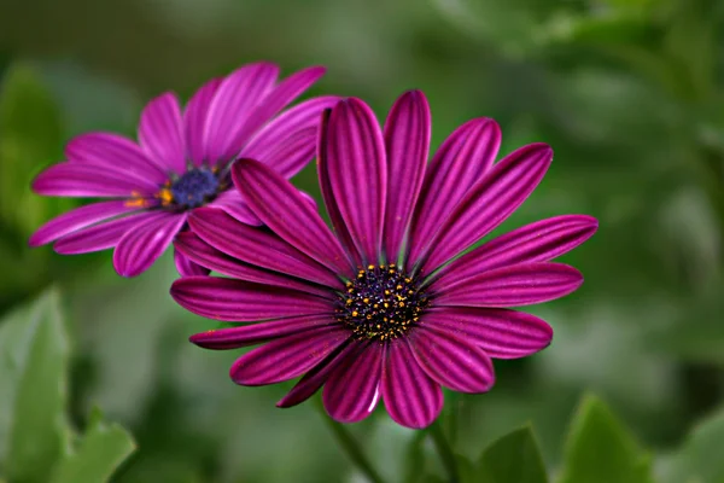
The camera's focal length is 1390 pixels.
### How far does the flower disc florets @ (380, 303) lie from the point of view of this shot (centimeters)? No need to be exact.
The flower disc florets @ (380, 303) has a depth from the camera of 20 cm.

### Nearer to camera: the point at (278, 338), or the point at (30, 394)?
Looking at the point at (278, 338) and the point at (30, 394), the camera sits closer to the point at (278, 338).

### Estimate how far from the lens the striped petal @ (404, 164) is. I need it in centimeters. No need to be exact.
Looking through the camera, the striped petal @ (404, 164) is about 20 cm away.

